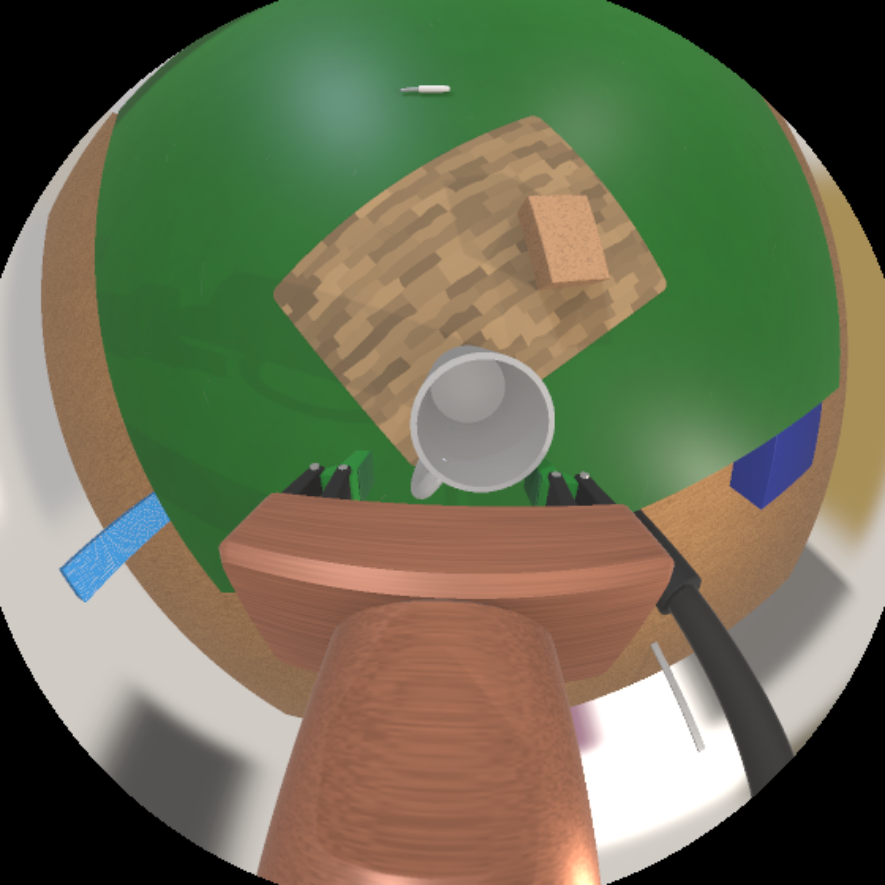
Q1. gripper axis vs the mug at [479, 430]: inside 4.1 cm?
A1. yes

Q2. how far to the box at [563, 241] from gripper tips in each direction
Answer in a sentence.
A2. The TCP reaches the box at [563, 241] after a tool-frame translation of 8.0 cm to the right, 15.0 cm up and 5.4 cm forward.

Q3. Which of the spot at pixel [266, 234] and the spot at pixel [457, 114] has the smaller distance to the fingertips? Answer in a sentence.
A3. Weighing the spot at pixel [266, 234] against the spot at pixel [457, 114], the one closer to the hand is the spot at pixel [266, 234].

Q4. TCP to the spot at pixel [305, 155], side/vertical/depth components? Answer in a sentence.
A4. From the current fingertip position, the spot at pixel [305, 155] is reached by moving 13.6 cm to the left, 27.0 cm up and 8.5 cm forward.

Q5. how much further forward from the gripper tips to the mug at [479, 430]
Answer in a sentence.
A5. The gripper's remaining advance to be level with the mug at [479, 430] is 6.4 cm.

